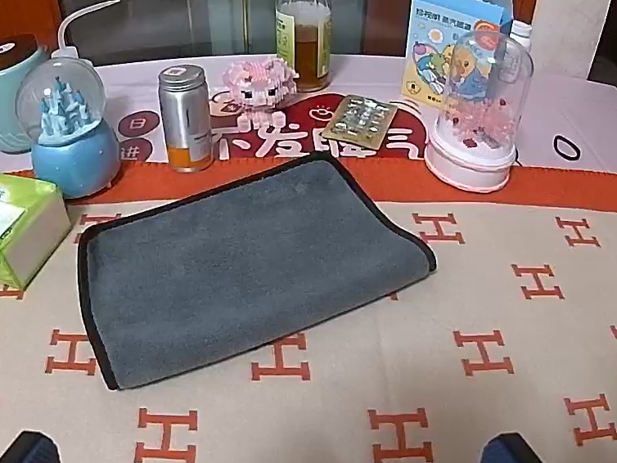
### Say the domed pink toy is blown leftward. Does it drift toward the edge or the middle of the image?
the middle

### Trimming the picture from its right side, which would disappear sooner: the bottle at <305, 24> or the blue snow globe?
the bottle

### The domed pink toy would fall on which page of a book spread, right or left, if the image is printed as-is?
right

### After flipping this image so top swaps with bottom, is the blue snow globe on the right or left?
left

